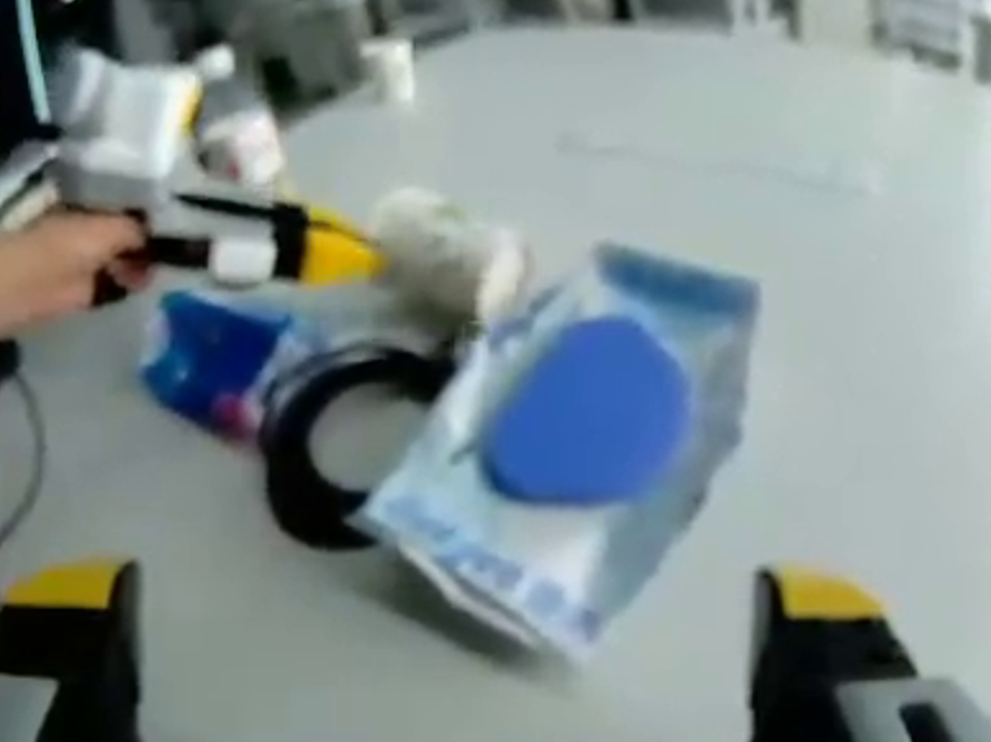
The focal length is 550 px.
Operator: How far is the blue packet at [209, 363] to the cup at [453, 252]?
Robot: 172 millimeters.
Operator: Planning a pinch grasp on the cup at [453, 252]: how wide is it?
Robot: 56 millimeters.
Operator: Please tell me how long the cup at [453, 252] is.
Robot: 94 millimeters.
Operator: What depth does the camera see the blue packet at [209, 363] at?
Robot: 330 millimeters.
